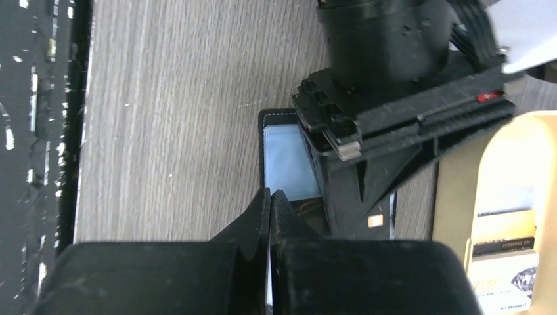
### What is the distance between the camera and the spot at pixel (71, 191)?
0.189 meters

### Checking: how far is the spot at pixel (325, 218) from the spot at pixel (163, 168)?
0.115 meters

### The spot at pixel (521, 140) or the spot at pixel (167, 46): which one is nearer the camera?
the spot at pixel (167, 46)

### Give me the depth of the spot at pixel (60, 126).
0.178 meters

### So how far away from us is the spot at pixel (163, 168) in this picture?
0.191 meters

